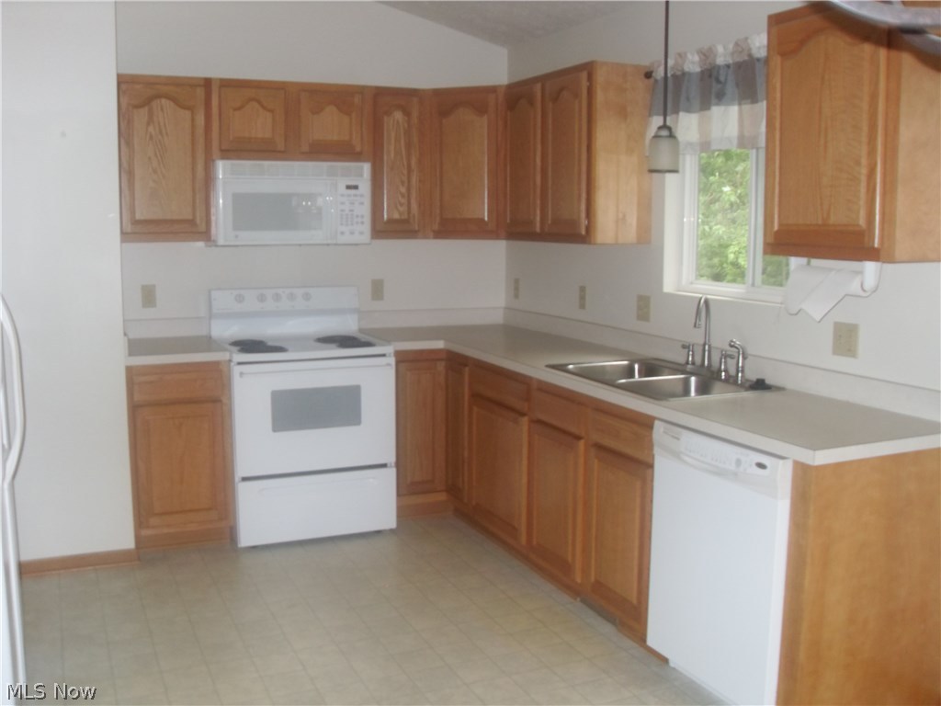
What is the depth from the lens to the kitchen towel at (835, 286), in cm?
280.8
